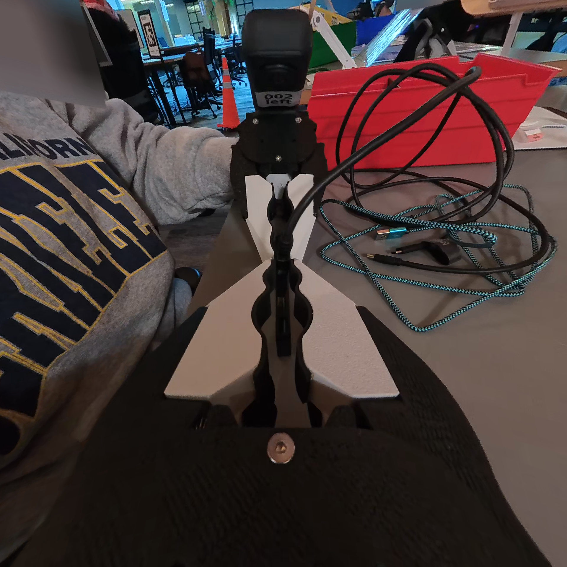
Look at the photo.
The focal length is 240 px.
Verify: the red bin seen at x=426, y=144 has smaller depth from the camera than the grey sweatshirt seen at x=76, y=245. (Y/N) N
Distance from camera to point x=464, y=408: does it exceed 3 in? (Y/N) Y
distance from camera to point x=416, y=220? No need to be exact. 10 in
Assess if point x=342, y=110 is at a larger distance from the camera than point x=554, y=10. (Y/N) N
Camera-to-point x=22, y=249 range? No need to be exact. 8 in
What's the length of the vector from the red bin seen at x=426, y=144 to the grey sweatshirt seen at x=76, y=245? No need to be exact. 17 in
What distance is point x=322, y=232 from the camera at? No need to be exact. 11 in
